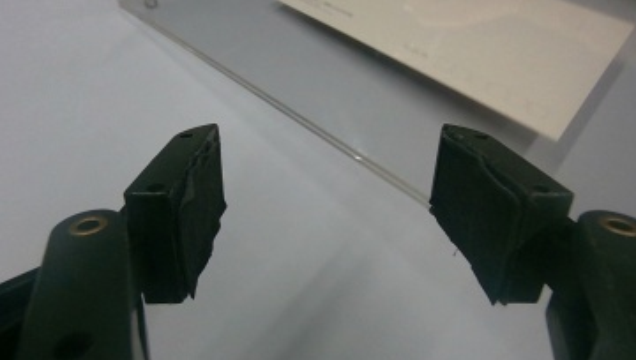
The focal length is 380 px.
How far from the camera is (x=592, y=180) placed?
0.19m

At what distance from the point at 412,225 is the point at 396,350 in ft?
0.17

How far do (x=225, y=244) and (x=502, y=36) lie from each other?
0.733ft

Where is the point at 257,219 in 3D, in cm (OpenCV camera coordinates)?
(-2.5, 1.6, 15.9)

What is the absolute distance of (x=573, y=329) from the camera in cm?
6.6

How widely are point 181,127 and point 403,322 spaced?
13.1 centimetres

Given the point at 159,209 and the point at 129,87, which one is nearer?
the point at 159,209

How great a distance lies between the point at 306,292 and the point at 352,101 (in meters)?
0.10

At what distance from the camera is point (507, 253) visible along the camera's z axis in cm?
7.9

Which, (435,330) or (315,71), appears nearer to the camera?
(435,330)

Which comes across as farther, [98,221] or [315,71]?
[315,71]

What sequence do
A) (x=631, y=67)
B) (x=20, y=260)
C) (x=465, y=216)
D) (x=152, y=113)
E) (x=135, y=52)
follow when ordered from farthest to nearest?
(x=631, y=67) > (x=135, y=52) > (x=152, y=113) > (x=20, y=260) > (x=465, y=216)

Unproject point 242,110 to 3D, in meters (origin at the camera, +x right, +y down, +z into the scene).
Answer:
(-0.039, -0.036, 0.194)

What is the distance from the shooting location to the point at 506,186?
79 mm

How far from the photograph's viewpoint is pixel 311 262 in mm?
150

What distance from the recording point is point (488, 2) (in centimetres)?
27.8

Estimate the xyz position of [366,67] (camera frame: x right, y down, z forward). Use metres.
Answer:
(0.028, -0.065, 0.221)

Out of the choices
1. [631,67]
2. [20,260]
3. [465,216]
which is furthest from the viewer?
[631,67]

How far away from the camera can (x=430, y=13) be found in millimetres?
260

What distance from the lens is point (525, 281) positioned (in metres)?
0.08

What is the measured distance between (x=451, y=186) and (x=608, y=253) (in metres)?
0.04

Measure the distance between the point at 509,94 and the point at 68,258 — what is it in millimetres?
222

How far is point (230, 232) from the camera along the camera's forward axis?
154 millimetres
